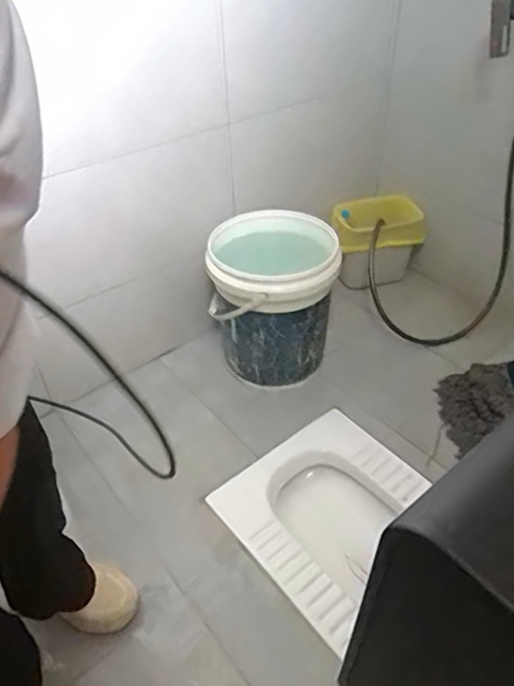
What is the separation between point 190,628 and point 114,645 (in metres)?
0.133

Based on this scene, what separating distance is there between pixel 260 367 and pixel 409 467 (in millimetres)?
415

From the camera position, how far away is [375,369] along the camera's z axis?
1447 mm

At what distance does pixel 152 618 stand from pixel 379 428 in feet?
2.115

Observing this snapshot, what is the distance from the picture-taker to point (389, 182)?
5.330 feet

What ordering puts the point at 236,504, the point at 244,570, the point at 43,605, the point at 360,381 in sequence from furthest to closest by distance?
the point at 360,381
the point at 236,504
the point at 244,570
the point at 43,605

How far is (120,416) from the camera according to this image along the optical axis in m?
1.268

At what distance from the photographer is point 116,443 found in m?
1.201

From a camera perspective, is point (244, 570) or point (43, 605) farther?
point (244, 570)

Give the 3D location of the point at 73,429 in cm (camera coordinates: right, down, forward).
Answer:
(-42.4, 20.0, 120.8)

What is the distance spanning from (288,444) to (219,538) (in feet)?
0.886

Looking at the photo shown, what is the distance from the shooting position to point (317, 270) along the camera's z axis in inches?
46.03

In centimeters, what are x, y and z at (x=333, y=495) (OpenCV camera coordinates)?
(16.8, 33.2, 114.2)

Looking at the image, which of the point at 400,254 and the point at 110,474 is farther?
the point at 400,254

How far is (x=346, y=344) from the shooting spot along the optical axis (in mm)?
1512

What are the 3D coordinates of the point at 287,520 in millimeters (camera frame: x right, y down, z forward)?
(66, 379, 1117)

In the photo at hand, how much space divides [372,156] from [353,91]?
198 mm

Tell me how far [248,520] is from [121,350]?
21.62 inches

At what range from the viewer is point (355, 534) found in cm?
110.2

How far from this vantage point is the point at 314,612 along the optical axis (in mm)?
934

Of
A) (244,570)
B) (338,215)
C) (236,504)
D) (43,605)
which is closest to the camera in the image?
(43,605)

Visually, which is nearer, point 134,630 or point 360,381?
point 134,630

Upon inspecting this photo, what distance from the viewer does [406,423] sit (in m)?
1.343
